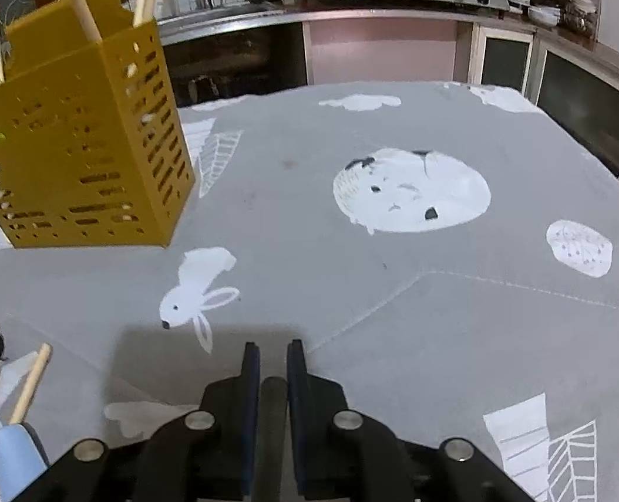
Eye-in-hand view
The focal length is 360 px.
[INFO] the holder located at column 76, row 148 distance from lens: 16.2 cm
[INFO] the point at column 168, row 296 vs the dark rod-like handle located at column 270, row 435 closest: The dark rod-like handle located at column 270, row 435
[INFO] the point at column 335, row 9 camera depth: 81.3 cm
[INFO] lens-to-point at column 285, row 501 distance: 11.2 cm
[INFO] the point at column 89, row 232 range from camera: 20.5 cm
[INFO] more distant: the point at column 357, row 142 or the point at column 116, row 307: The point at column 357, row 142
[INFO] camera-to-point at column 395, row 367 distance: 15.0 cm
